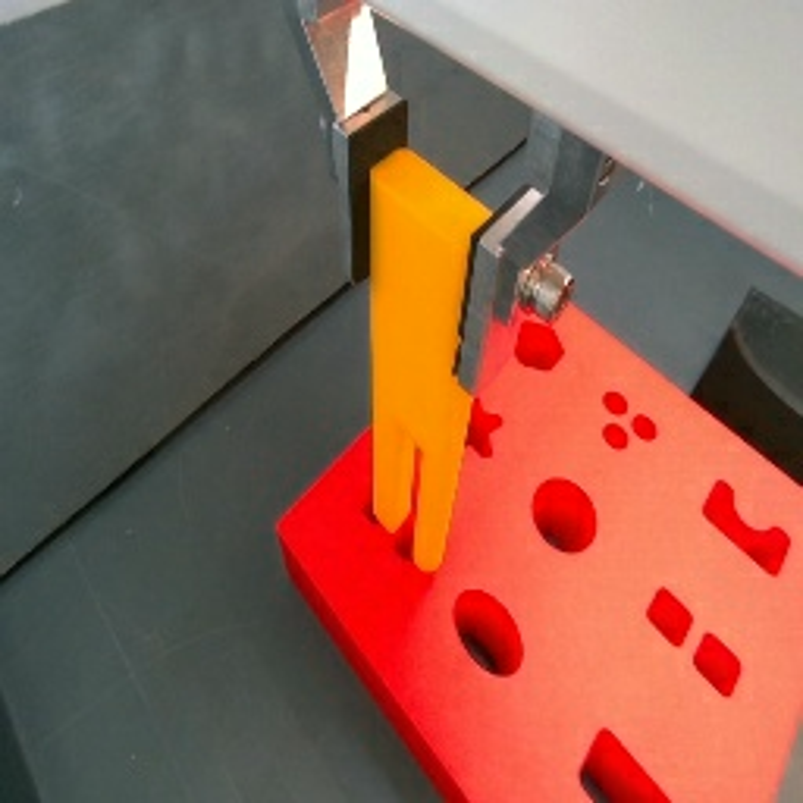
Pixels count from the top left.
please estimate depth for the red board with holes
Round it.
approximately 25cm
